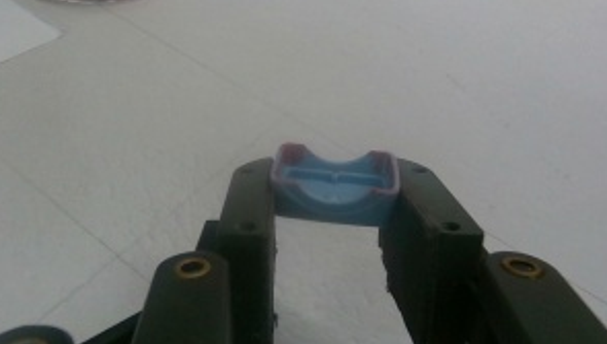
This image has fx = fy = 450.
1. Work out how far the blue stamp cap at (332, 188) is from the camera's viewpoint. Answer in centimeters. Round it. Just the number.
8
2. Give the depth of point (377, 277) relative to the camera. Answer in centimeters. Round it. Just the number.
15
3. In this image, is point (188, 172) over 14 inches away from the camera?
no
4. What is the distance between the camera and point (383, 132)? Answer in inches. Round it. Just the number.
8
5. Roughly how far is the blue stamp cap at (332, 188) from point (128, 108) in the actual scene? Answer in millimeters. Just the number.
129
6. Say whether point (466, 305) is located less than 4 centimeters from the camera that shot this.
no
